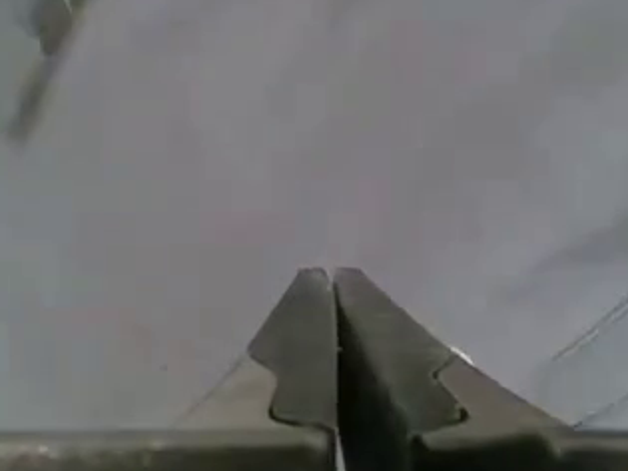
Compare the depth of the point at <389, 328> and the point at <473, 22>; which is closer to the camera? The point at <389, 328>
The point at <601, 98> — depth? 20.1 centimeters
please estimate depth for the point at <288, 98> 19.0 centimeters
